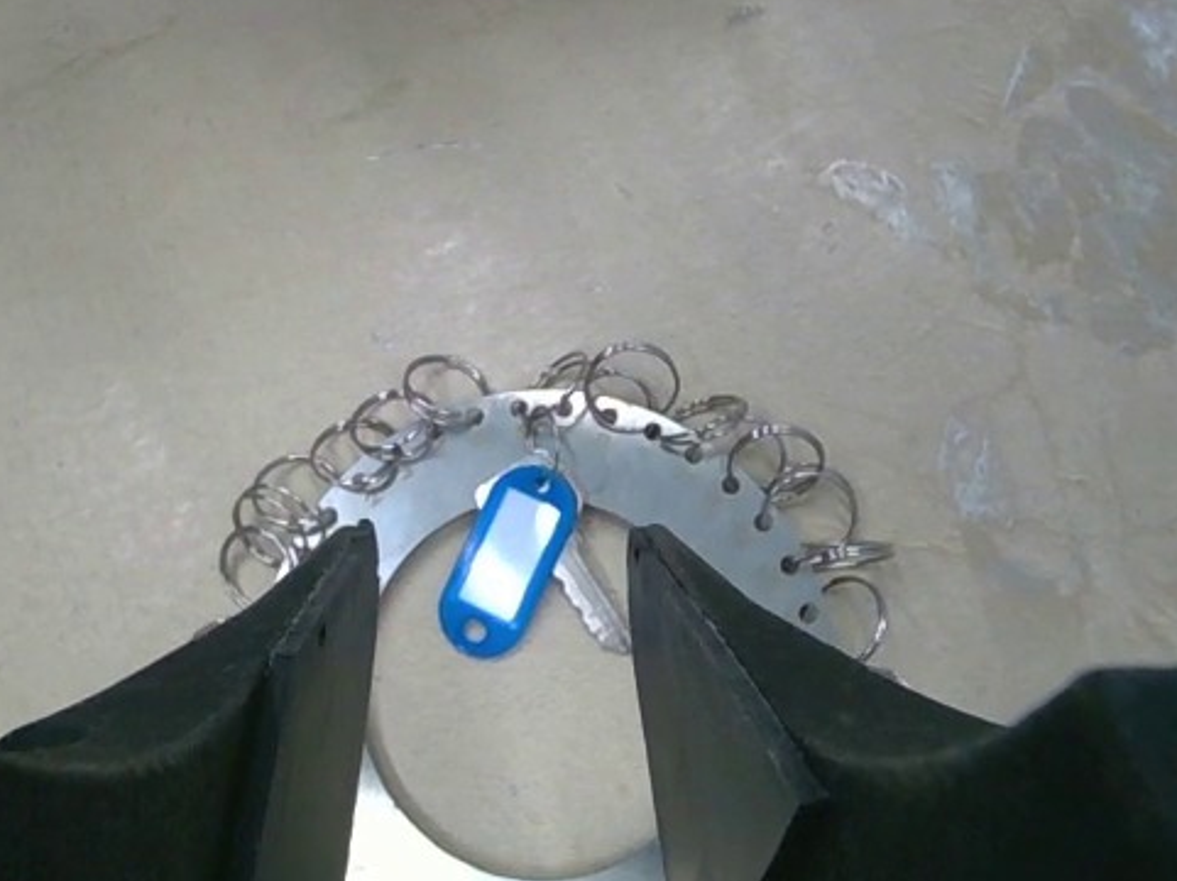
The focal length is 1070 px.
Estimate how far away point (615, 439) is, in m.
0.270
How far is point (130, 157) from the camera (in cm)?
32.0
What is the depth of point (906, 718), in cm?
7.4
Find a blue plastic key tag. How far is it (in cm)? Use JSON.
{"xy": [522, 527], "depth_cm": 25.9}
